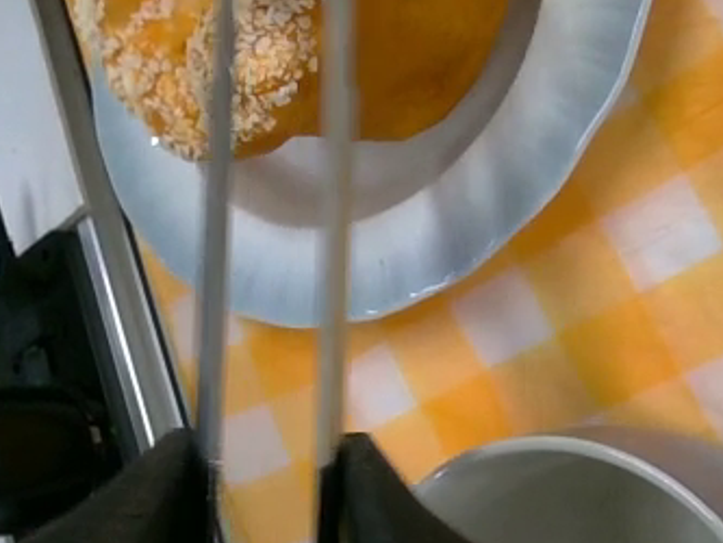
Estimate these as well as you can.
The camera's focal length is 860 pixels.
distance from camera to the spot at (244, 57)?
approximately 8.0 inches

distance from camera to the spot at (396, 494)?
approximately 4.3 inches

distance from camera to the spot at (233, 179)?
approximately 11.5 inches

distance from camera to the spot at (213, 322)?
approximately 11.7 inches

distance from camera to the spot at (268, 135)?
approximately 8.4 inches

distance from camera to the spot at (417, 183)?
approximately 10.2 inches

